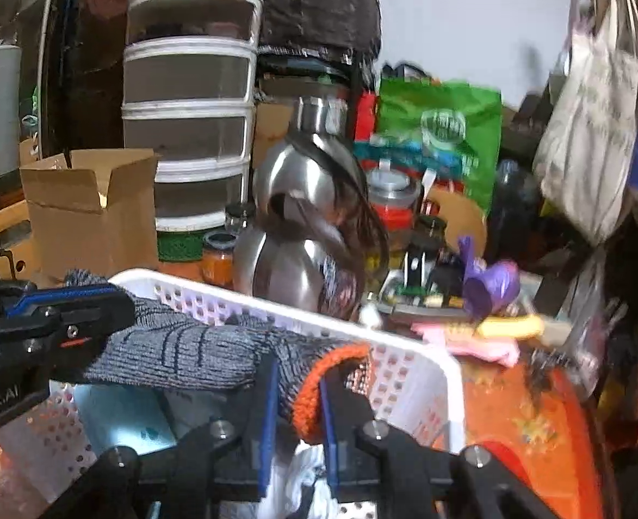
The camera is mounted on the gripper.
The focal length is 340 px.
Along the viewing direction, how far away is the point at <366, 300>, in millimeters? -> 474
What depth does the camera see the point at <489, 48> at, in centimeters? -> 115.0
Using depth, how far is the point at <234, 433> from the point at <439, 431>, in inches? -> 6.9
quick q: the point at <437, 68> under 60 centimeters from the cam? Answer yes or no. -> no
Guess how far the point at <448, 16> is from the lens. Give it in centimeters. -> 112.5
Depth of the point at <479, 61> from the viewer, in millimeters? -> 1183
